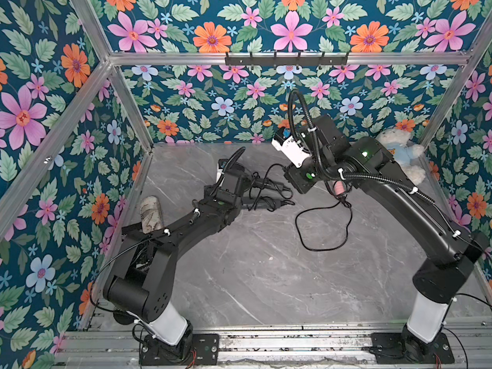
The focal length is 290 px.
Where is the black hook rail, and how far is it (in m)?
(251, 61), 0.934 m
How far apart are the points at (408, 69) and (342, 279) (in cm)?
74.1
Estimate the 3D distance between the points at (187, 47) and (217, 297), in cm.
78.5
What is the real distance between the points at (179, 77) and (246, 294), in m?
0.760
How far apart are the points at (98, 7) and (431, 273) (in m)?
1.068
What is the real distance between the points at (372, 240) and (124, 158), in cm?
95.1
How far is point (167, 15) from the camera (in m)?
0.853
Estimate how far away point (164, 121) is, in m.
1.171
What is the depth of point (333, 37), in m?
0.915
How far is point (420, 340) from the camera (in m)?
0.639
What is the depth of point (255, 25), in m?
0.879
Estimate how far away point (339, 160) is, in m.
0.497
